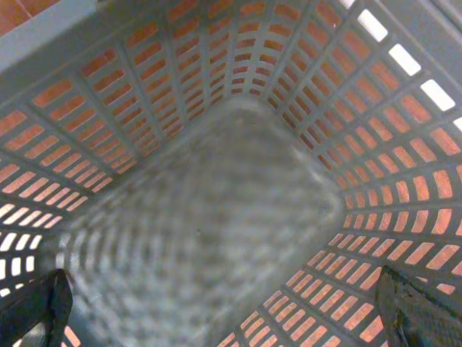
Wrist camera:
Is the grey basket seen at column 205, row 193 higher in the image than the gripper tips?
Yes.
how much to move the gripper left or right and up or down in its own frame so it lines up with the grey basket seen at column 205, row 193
Aligning the claw with the grey basket seen at column 205, row 193 in the tool frame takes 0.027 m left and 0.130 m down.
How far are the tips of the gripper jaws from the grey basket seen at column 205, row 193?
About 0.316 m from the grey basket seen at column 205, row 193.
